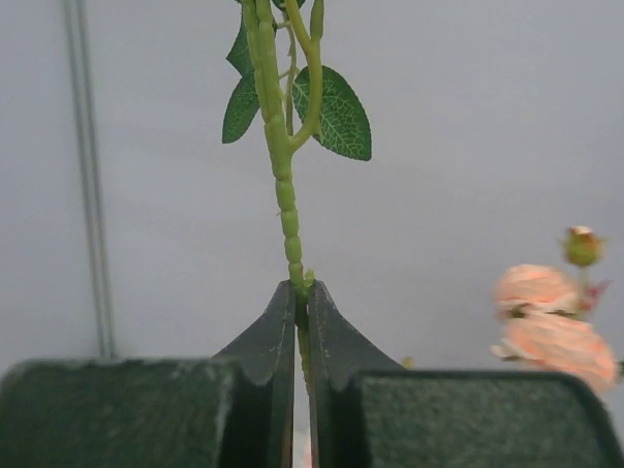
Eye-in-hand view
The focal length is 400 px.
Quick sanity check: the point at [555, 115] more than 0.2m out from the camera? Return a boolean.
true
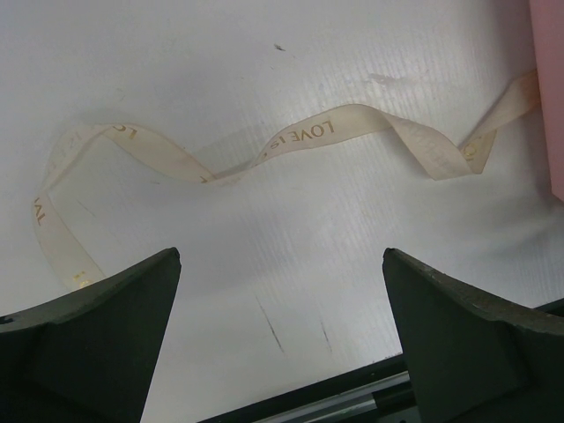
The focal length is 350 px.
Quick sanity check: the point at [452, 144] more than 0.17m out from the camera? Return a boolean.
true
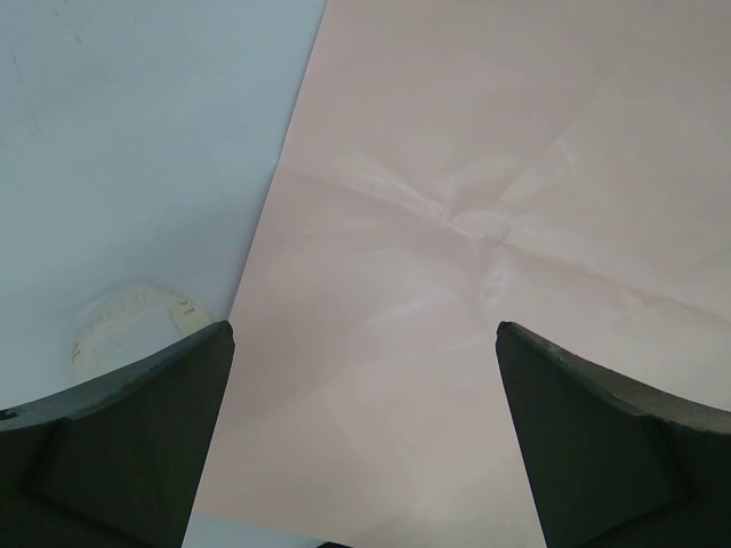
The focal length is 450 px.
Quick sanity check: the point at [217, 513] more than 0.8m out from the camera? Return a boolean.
false
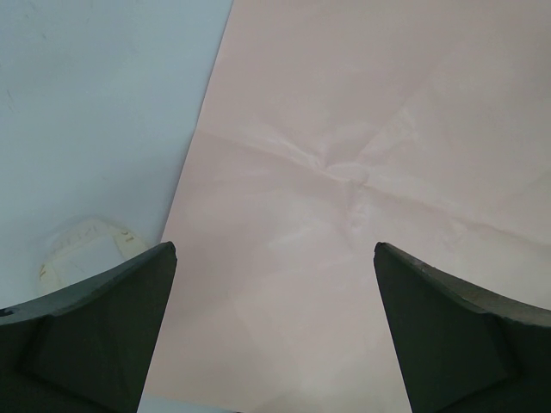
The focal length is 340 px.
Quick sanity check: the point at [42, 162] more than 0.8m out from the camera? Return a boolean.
false
